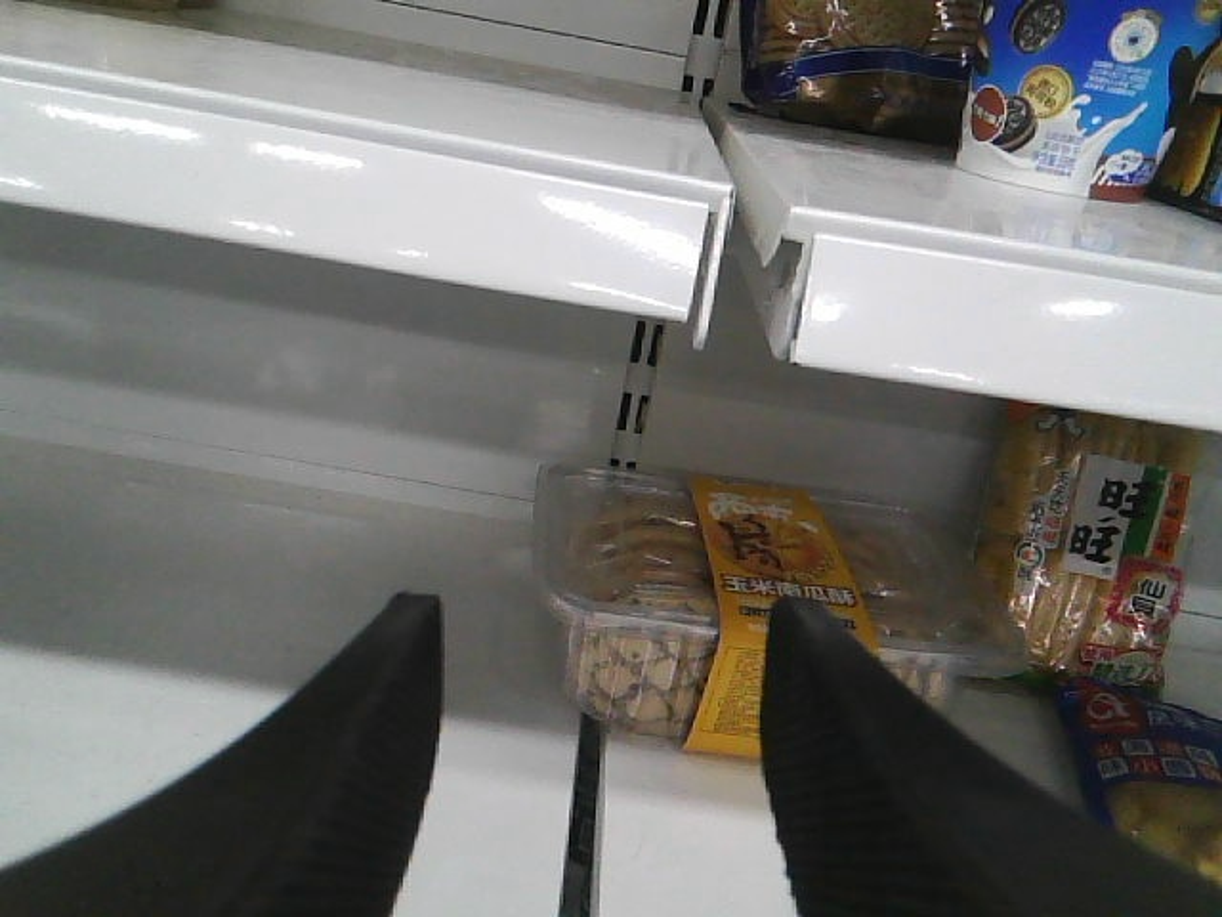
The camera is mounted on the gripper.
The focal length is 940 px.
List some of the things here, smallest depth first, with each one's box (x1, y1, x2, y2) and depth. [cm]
blue cookie canister: [957, 0, 1222, 203]; 31.3 cm
clear plastic snack package: [741, 0, 980, 145]; 42.6 cm
clear plastic snack package: [1060, 678, 1222, 885]; 47.1 cm
clear plastic food container: [535, 466, 1023, 739]; 47.3 cm
clear plastic snack package: [976, 403, 1203, 688]; 55.2 cm

